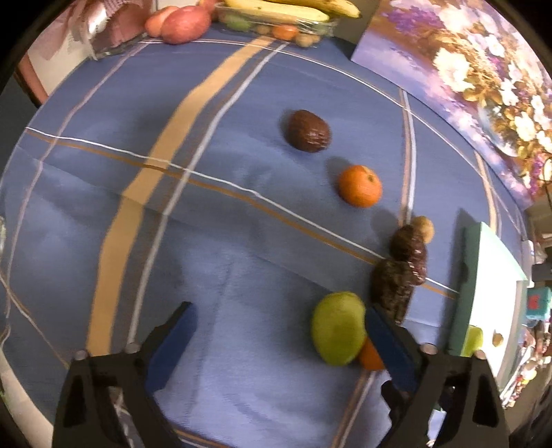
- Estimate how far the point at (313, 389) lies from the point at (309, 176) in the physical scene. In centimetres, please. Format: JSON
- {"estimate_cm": 17.3}
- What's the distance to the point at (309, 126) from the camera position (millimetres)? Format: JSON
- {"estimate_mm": 150}
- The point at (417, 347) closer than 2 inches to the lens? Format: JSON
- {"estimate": false}
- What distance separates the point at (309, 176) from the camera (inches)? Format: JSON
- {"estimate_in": 6.6}
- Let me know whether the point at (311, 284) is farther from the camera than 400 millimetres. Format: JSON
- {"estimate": false}
